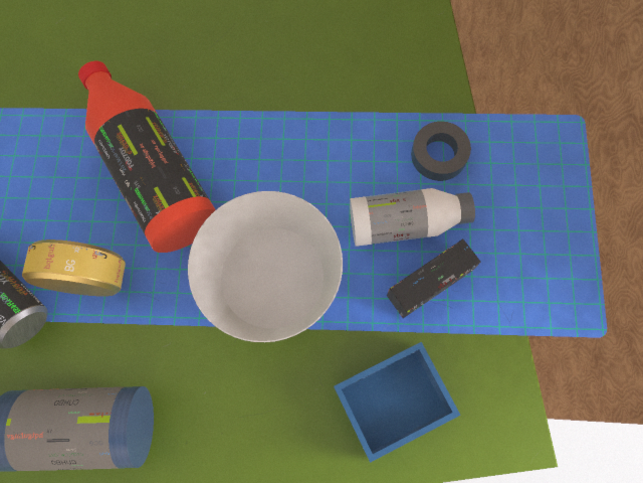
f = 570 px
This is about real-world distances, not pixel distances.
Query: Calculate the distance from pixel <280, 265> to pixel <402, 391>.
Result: 16.7 centimetres
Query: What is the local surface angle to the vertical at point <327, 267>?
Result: 21°
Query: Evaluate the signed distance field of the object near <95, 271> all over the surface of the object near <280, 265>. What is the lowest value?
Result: 7.0 centimetres
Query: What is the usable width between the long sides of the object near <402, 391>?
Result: 6.0 centimetres
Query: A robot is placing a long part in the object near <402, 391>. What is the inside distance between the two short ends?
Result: 7.8 centimetres
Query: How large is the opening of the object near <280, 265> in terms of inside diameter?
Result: 13.7 centimetres
